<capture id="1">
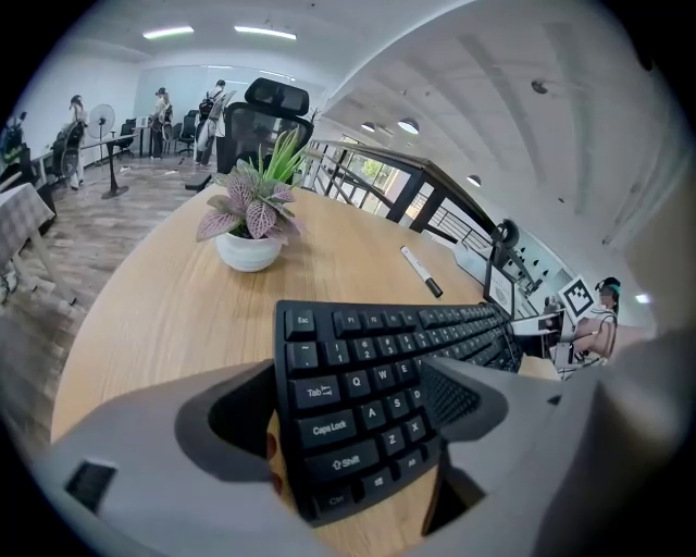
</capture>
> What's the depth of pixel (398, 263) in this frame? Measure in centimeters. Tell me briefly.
I'd say 31.3 cm.
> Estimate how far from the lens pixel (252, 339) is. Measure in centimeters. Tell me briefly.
10.8 cm from the camera.
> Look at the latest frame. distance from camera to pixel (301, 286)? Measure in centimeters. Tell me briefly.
Pixel (301, 286) sits about 16.9 cm away.
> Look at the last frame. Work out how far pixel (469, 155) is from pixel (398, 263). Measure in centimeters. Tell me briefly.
I get 705.5 cm.
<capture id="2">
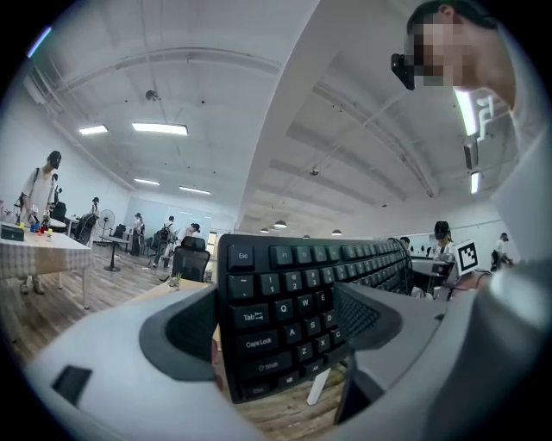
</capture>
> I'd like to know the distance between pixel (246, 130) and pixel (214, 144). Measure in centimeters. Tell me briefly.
That's roughly 110.8 cm.
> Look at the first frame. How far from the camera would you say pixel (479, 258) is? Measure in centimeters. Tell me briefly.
52.0 cm or so.
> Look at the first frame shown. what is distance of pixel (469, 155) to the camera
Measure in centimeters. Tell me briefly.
The depth is 409.0 cm.
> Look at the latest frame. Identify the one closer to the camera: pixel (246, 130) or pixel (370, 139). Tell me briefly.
Pixel (370, 139), by the look of it.
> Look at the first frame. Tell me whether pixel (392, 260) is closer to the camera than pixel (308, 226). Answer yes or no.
no
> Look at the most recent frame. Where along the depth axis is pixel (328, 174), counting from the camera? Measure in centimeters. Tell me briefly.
Close to 385.6 cm.
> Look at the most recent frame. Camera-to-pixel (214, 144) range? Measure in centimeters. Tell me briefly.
About 307.4 cm.
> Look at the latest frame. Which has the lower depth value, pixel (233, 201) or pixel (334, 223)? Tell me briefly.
Pixel (233, 201) is closest.
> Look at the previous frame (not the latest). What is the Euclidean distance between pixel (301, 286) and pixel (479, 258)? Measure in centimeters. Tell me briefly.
Best guess: 65.3 cm.
